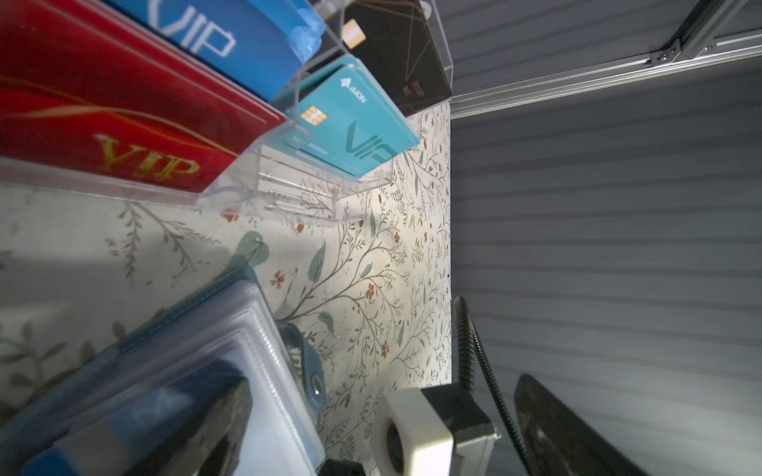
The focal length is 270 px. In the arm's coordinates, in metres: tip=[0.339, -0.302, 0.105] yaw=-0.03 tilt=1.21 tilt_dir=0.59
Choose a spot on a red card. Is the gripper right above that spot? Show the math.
Red card: pixel (115, 106)
Going straight down, the gripper lands at: (274, 371)
Error right in the image ≈ -0.057 m
Error up in the image ≈ 0.082 m
Image right, in the arm's axes = (cos(yaw), sin(yaw)) = (cos(-0.03), sin(-0.03)) = (1.000, -0.030)
Image up, in the arm's axes = (-sin(yaw), cos(yaw)) = (0.030, 1.000)
Move = error right · image right + error up · image up = -0.057 · (1.000, -0.030) + 0.082 · (0.030, 1.000) = (-0.055, 0.084) m
Target = tip + move = (0.339, -0.302) + (-0.055, 0.084) = (0.284, -0.218) m
Length of the move = √((-0.055)² + 0.084²) = 0.100 m
Lined up (within 0.02 m)? 0.100 ≥ 0.02, so no
